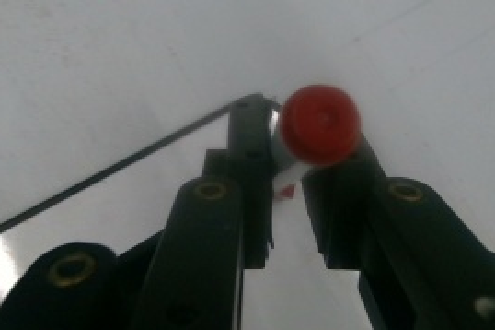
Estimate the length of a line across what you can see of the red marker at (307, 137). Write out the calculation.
Real size ≈ 1.3 cm
Endpoints: (286, 106), (327, 165)
Apparent size = √((327 − 286)² + (165 − 106)²) = 72 px
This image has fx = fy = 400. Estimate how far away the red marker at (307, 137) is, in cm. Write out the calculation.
Distance = focal length × real size ÷ apparent size = 400 × 1.3 ÷ 72 = 7.2 cm
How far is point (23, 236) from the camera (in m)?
0.145
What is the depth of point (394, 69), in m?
0.198
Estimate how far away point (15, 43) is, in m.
0.167
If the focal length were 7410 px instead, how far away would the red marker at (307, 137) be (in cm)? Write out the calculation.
Distance = focal length × real size ÷ apparent size = 7410 × 1.3 ÷ 72 = 133.8 cm
